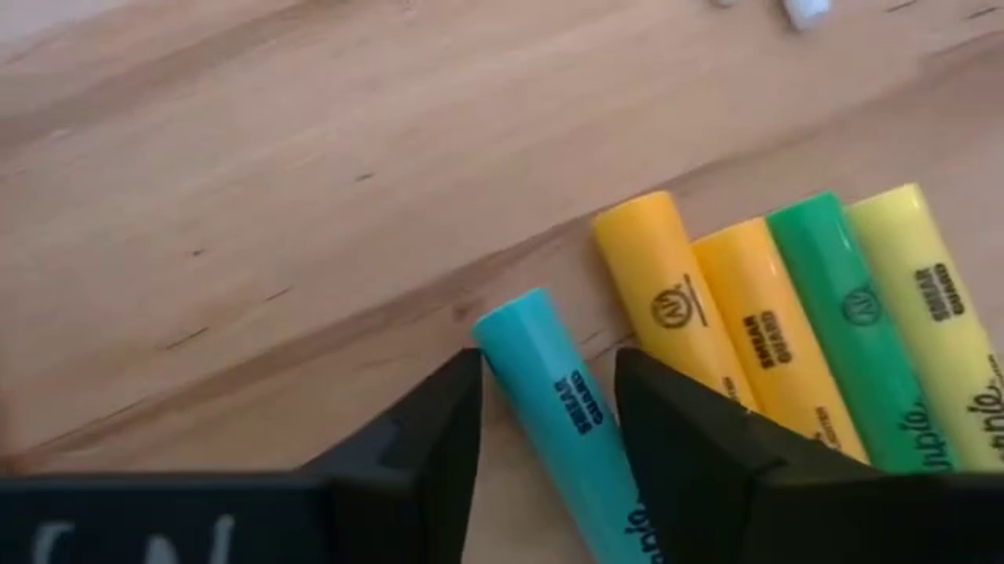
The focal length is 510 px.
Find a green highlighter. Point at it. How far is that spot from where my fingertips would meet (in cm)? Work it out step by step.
Where the fingertips would meet: at (553, 375), depth ≈ 11.0 cm
Green highlighter: at (873, 370), depth ≈ 10.9 cm
Ahead = object depth − fingertip depth = 10.9 − 11.0 = -0.1 cm
Right of the fingertips ≈ 6.9 cm
Down from the fingertips ≈ -0.1 cm
Distance = √(ahead² + right² + down²) = √((-0.1)² + 6.9² + (-0.1)²) = 6.9 cm
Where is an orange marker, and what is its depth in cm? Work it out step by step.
Position in the image: (764, 320)
Edges: (743, 368), (815, 336)
Size in the image = √((815 − 743)² + (368 − 336)²) = 79 px
Physical size ≈ 1.7 cm
Depth = focal length × physical size ÷ size in the image = 510 × 1.7 ÷ 79 = 11.0 cm
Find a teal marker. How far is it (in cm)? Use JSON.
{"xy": [538, 367], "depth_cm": 10.7}
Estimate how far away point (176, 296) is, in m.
0.115
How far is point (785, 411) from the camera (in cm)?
10.5
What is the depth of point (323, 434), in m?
0.113
